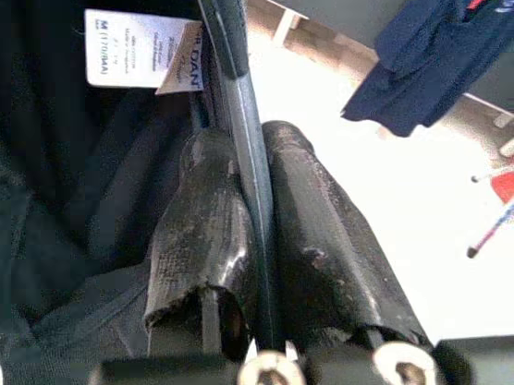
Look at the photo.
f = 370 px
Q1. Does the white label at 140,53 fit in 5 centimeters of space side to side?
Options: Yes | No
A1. Yes

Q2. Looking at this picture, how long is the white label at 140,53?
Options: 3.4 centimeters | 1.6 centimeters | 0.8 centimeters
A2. 3.4 centimeters

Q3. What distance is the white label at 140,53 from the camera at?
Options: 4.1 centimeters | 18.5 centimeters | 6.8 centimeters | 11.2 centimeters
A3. 11.2 centimeters

